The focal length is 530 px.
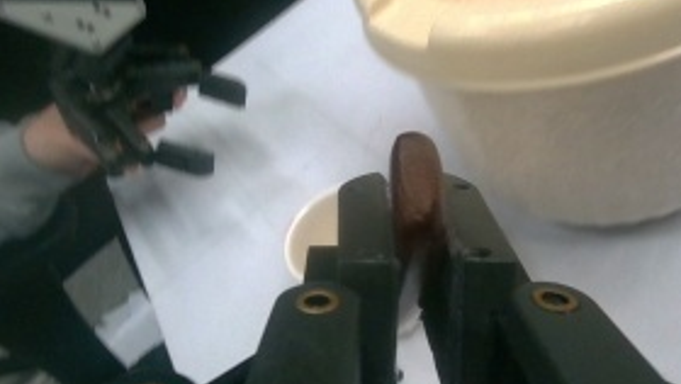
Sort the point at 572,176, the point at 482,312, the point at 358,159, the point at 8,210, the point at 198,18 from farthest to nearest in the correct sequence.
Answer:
1. the point at 198,18
2. the point at 8,210
3. the point at 358,159
4. the point at 572,176
5. the point at 482,312

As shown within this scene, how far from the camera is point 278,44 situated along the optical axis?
0.57 meters

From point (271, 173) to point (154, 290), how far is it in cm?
12.8

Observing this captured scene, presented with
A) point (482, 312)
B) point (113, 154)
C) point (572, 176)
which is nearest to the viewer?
point (482, 312)

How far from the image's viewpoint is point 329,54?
1.675ft

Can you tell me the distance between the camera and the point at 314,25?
1.829ft

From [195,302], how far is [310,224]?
0.484 feet

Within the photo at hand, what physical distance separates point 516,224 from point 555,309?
24.5cm

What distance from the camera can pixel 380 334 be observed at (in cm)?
8.1

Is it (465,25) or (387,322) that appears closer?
(387,322)

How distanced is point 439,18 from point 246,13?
117.9 centimetres

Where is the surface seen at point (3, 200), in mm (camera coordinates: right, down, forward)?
(-277, 7, 441)

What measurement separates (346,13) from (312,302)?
0.51 metres

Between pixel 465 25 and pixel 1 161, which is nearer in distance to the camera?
pixel 465 25

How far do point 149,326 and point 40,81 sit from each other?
32.60 inches

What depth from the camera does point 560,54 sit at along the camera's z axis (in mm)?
170

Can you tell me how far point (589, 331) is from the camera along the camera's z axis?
64mm

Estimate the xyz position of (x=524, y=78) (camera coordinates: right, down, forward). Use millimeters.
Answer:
(63, -39, 180)

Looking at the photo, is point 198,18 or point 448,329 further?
point 198,18

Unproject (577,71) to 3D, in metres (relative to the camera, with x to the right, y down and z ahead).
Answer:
(0.079, -0.040, 0.172)

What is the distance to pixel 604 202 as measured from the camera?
0.24 m

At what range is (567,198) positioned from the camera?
245 millimetres

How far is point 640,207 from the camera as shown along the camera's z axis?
0.24 m
